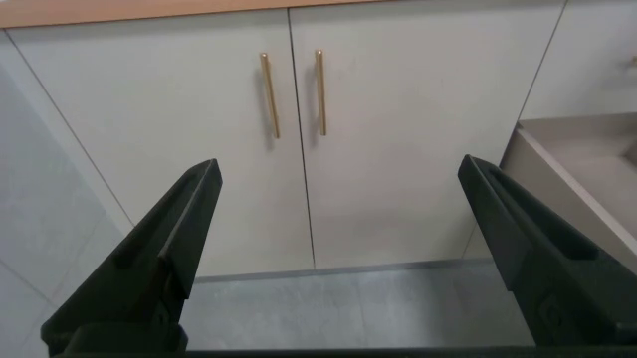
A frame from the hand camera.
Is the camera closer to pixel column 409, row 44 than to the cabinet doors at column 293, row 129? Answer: yes
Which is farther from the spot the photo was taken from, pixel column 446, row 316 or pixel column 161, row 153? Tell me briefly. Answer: That would be pixel column 446, row 316.
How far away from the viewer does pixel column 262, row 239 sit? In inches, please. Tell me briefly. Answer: Roughly 30.7 inches.
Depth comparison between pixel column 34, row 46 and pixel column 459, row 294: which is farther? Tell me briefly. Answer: Pixel column 459, row 294 sits farther back.
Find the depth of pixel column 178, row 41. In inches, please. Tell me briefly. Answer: Approximately 18.3 inches.
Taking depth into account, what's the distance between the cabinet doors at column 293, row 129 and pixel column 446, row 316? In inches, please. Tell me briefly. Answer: They're about 26.7 inches apart.
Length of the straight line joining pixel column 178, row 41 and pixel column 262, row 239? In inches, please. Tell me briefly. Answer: That's roughly 18.3 inches.
